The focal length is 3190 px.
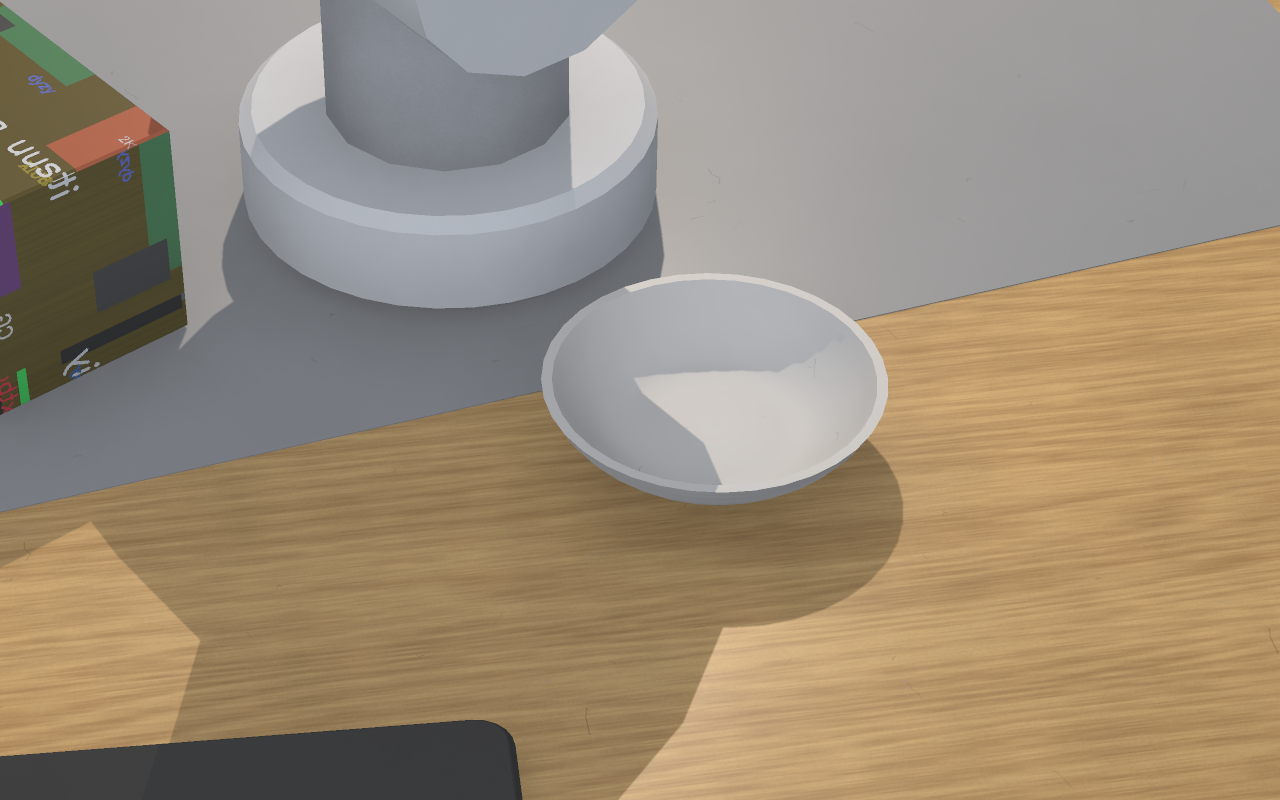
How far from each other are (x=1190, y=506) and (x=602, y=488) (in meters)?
0.164

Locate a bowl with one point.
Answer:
(714, 387)

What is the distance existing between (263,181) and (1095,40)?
29.6 cm

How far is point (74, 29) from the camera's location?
1067mm

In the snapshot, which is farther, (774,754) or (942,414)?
(942,414)

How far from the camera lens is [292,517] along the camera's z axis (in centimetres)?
88.0

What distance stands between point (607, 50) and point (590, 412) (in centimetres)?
14.8

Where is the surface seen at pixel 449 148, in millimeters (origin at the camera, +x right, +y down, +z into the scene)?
(-56, -74, 942)

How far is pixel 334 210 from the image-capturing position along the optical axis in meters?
0.936

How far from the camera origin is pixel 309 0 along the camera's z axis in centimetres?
108.3

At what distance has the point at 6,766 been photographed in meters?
0.794

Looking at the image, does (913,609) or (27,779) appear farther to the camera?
(913,609)

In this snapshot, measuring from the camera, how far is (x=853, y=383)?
90.6 centimetres

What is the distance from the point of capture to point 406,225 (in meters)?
0.930

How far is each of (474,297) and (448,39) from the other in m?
0.091

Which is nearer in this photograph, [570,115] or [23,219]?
[23,219]

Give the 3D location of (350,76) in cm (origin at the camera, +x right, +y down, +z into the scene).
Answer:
(-8.5, -9.5, 94.0)

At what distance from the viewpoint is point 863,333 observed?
911mm
